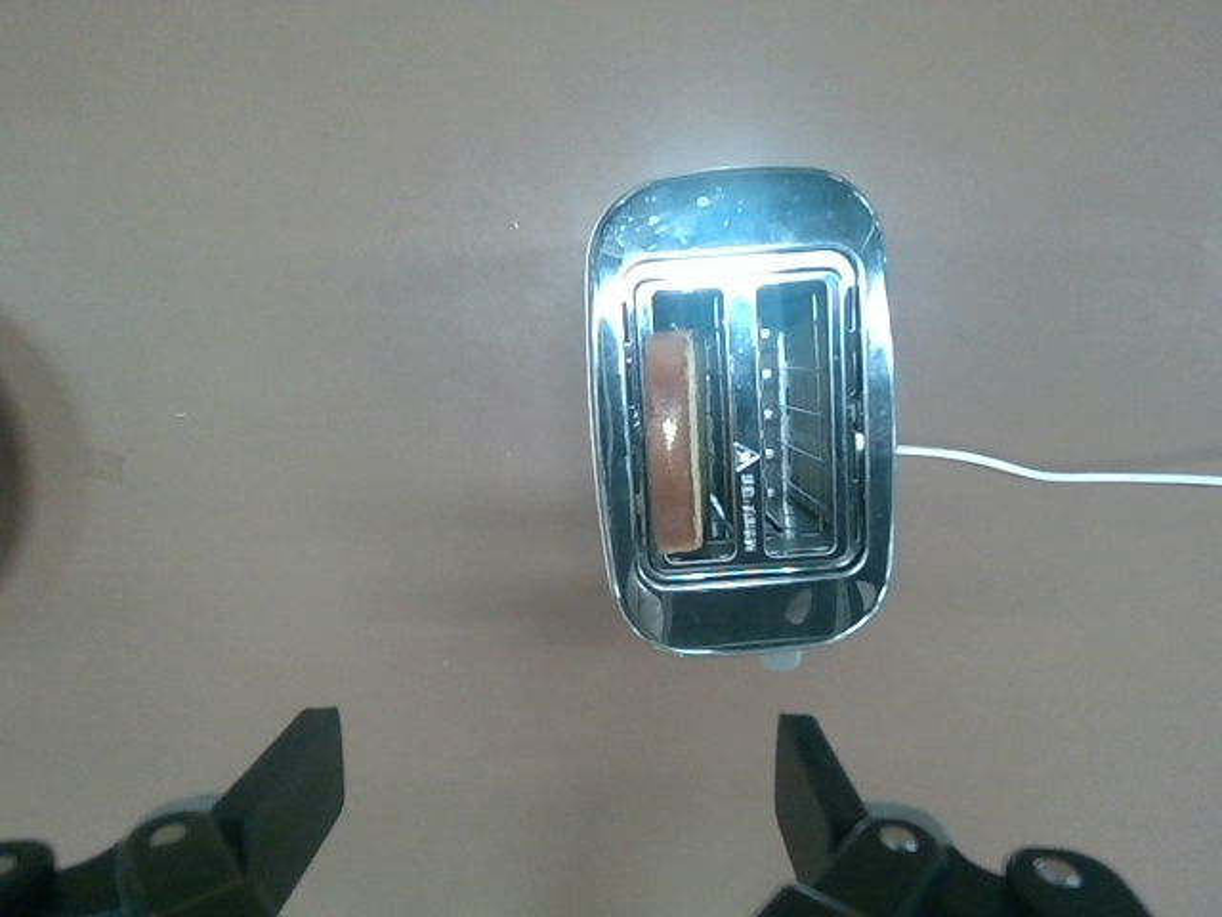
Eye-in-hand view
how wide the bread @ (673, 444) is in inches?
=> 0.9
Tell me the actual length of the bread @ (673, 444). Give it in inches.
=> 4.1
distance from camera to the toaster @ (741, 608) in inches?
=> 15.2
